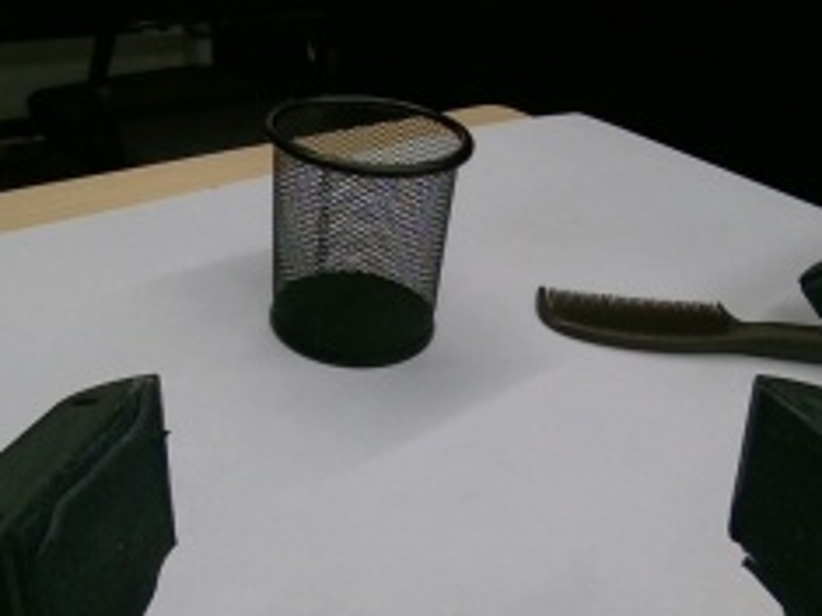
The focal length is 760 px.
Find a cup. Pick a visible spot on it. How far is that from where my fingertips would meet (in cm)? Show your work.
Where the fingertips would meet: at (473, 433), depth ≈ 11.2 cm
Cup: at (365, 253), depth ≈ 32.4 cm
Ahead = object depth - fingertip depth = 32.4 - 11.2 = 21.2 cm
Right of the fingertips ≈ -2.7 cm
Down from the fingertips ≈ -7.3 cm
Straight-line distance = √(ahead² + right² + down²) = √(21.2² + (-2.7)² + (-7.3)²) = 22.6 cm
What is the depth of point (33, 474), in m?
0.075
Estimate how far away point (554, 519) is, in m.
0.298
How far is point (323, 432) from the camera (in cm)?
32.3
